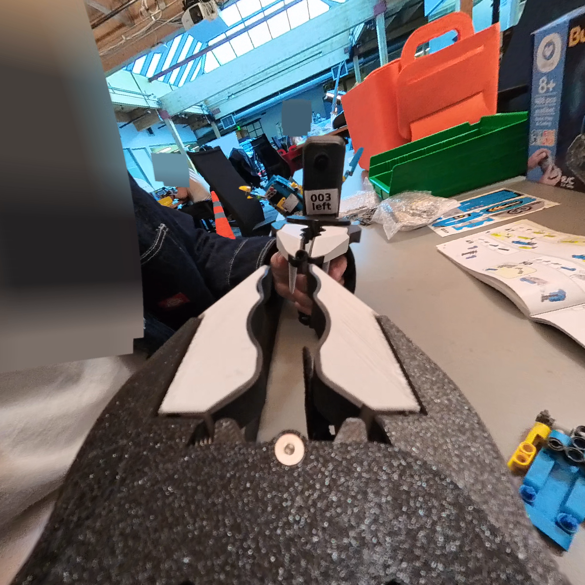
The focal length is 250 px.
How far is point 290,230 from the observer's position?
0.218 metres

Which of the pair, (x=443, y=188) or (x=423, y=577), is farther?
(x=443, y=188)

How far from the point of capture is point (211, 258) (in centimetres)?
40.5

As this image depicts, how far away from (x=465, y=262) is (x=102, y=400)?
476 millimetres

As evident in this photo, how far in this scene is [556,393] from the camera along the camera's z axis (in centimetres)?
18.3

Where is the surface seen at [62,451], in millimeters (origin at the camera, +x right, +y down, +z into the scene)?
(-206, 142, 220)

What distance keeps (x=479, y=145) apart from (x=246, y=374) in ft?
2.047

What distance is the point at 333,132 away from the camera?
7.340 feet

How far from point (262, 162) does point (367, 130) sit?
2.641 meters

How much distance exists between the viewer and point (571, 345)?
0.207 meters

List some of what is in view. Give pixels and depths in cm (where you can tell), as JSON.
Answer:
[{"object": "bench", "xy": [443, 332], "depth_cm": 25.9}, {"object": "black rod", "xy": [302, 267]}]

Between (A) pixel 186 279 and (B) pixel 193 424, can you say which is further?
(A) pixel 186 279

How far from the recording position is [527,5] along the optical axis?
969 mm

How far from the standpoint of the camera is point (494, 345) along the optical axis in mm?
229

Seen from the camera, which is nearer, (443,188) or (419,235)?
(419,235)

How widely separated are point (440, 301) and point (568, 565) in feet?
0.718

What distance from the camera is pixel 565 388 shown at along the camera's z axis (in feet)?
0.603

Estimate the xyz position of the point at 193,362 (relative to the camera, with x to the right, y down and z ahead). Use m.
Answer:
(-0.031, 0.022, 0.076)
